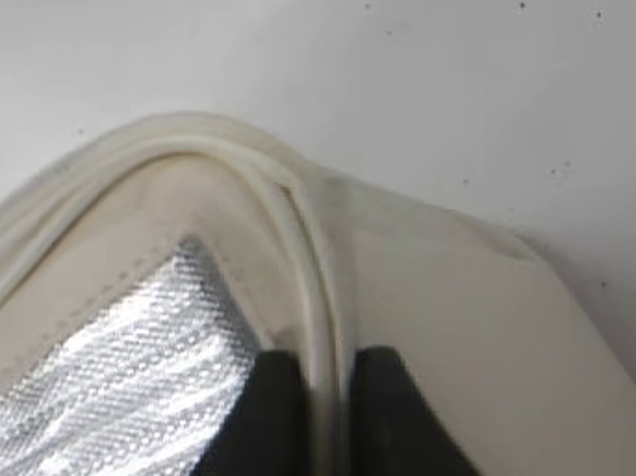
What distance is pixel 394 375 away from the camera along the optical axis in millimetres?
108

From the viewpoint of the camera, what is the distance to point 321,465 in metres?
0.103

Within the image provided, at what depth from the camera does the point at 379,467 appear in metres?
0.089

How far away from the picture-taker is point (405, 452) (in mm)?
90
